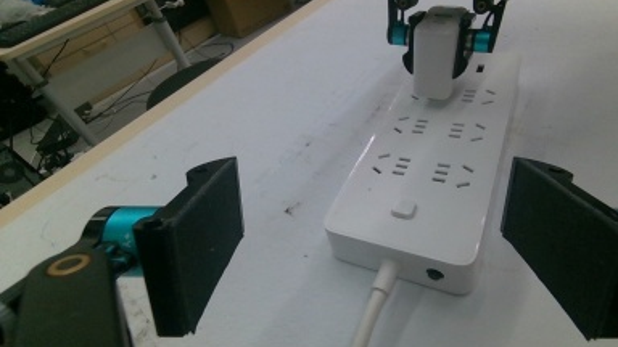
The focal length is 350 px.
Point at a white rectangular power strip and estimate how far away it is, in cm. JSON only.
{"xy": [406, 216], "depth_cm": 19.4}
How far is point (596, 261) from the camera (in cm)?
7.0
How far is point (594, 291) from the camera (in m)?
0.07
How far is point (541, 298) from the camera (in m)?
0.18
